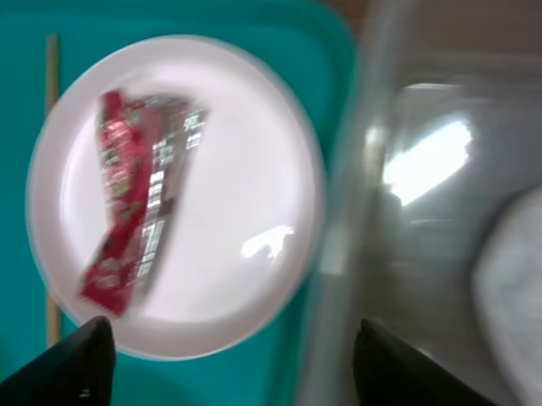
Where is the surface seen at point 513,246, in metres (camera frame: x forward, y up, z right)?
(0.177, -0.018, 0.101)

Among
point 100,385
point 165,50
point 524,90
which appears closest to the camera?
point 100,385

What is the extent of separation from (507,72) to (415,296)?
0.385 feet

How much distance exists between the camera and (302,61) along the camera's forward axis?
0.22 metres

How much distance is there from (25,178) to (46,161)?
43mm

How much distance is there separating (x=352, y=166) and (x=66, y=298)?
191mm

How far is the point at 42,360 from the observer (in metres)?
0.07

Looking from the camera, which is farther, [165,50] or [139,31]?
[139,31]

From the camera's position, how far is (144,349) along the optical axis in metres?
0.23

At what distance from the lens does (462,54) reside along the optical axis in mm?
203

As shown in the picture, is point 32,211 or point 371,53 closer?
point 371,53

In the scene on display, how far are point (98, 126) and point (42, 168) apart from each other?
48 millimetres

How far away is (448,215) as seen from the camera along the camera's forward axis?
8.07 inches

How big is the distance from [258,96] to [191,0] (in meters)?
0.08

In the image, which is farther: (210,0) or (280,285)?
(210,0)

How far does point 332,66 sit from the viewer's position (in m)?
0.22

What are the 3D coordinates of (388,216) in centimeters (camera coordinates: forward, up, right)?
(21.2, -0.7, 6.0)

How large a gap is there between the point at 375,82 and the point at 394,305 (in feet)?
0.38

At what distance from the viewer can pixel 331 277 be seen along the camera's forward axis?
215 millimetres

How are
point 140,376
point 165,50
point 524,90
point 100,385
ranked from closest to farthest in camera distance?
point 100,385 < point 524,90 < point 165,50 < point 140,376

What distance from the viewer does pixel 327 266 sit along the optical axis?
215 mm

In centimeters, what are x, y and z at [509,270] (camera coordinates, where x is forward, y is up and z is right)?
(17.7, -2.8, 10.0)

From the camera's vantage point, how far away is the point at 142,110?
0.768 feet
